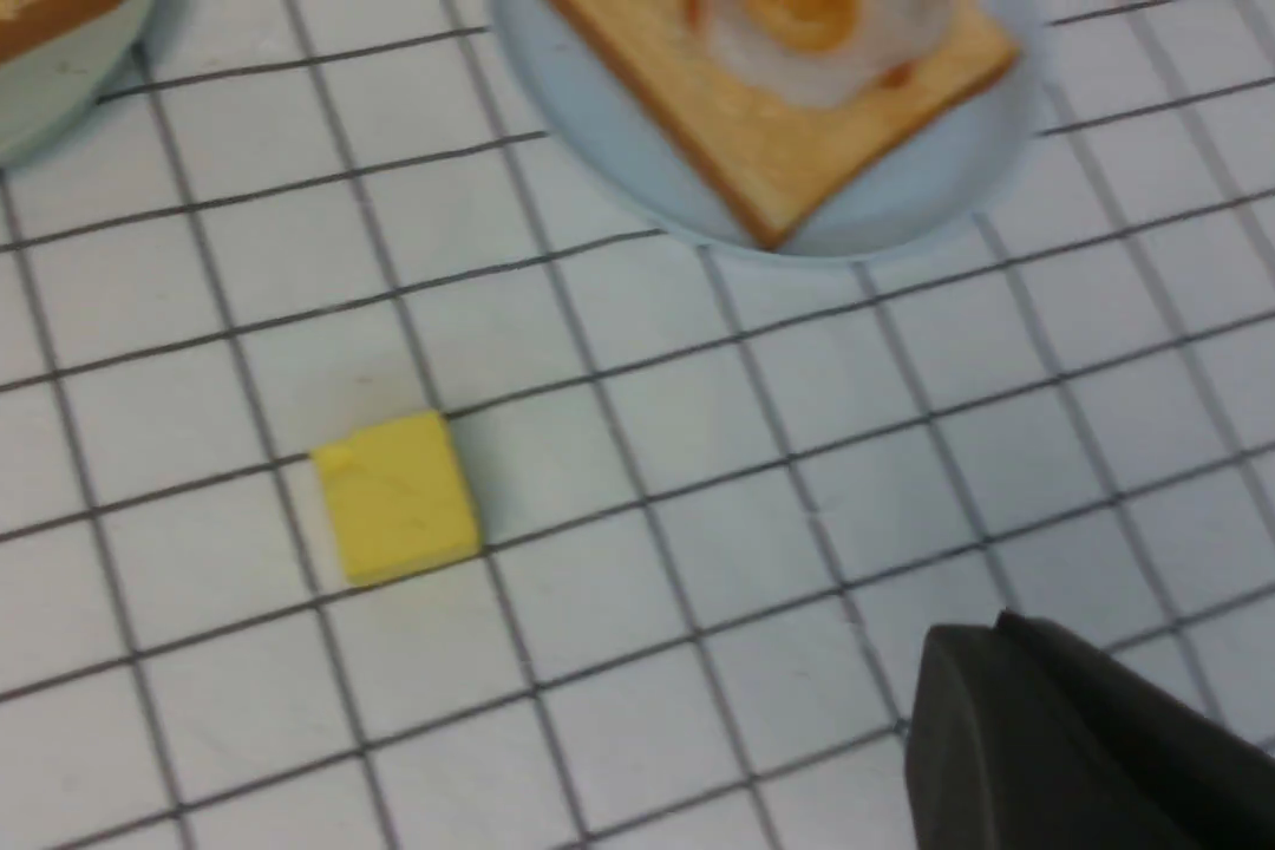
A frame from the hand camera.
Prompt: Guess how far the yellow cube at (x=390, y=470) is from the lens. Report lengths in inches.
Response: Around 10.7 inches.

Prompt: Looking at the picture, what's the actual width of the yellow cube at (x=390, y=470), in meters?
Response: Around 0.035 meters.

